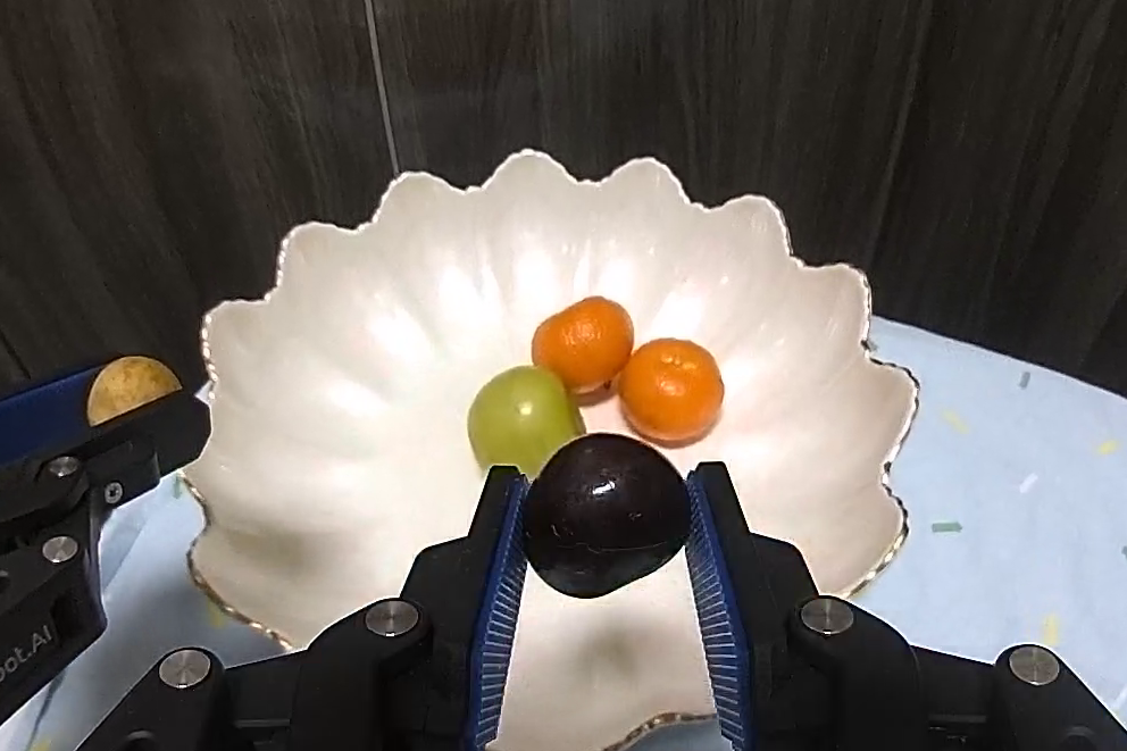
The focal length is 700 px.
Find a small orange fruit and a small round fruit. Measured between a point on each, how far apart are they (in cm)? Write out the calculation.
Small orange fruit: pixel (673, 392), depth ~ 28.3 cm
Small round fruit: pixel (522, 412), depth ~ 26.0 cm
Offset in the image plane ~ 5.9 cm
Depth offset = 28.3 - 26.0 = 2.3 cm
Total distance = sqrt(offset in the image plane**2 + depth offset**2) = sqrt(5.9**2 + 2.3**2) = 6.3 cm
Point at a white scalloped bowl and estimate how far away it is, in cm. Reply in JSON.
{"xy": [339, 464], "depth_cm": 28.3}
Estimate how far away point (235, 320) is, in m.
0.273
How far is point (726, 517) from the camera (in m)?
0.099
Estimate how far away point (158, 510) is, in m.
0.260
